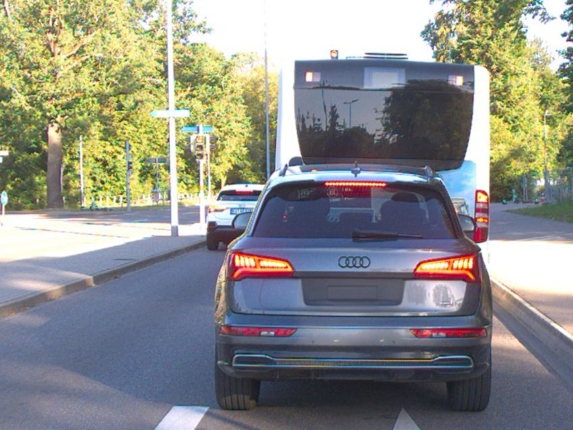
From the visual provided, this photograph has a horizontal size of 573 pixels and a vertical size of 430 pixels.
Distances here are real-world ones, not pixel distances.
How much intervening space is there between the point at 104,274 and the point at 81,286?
54.1 inches

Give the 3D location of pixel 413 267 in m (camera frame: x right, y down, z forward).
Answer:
(0.79, 0.31, 6.77)

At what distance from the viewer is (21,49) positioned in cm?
6907

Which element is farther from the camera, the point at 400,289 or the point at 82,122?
the point at 82,122

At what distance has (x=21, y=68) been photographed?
229 feet

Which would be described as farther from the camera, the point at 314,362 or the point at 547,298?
the point at 547,298

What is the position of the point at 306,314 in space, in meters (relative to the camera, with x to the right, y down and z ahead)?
(0.12, 0.59, 6.83)

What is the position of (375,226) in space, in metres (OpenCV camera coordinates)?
(0.57, 0.07, 7.05)

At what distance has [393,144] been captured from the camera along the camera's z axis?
41.0 feet

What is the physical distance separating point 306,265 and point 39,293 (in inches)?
338

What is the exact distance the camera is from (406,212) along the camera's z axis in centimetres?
698

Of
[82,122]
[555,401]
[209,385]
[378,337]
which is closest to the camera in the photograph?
[378,337]

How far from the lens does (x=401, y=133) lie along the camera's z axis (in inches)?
491

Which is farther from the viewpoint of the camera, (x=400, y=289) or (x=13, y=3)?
(x=13, y=3)

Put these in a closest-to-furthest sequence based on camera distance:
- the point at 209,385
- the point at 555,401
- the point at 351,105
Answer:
the point at 555,401 → the point at 209,385 → the point at 351,105

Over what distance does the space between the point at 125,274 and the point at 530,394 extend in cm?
1211

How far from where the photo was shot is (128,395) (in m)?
8.20

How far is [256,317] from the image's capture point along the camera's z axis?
22.5 feet

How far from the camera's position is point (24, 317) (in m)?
13.0

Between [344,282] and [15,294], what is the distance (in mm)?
8651

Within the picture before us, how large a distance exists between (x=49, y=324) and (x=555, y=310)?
5565 mm

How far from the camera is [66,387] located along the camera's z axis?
27.9 feet

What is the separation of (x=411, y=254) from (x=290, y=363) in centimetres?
99
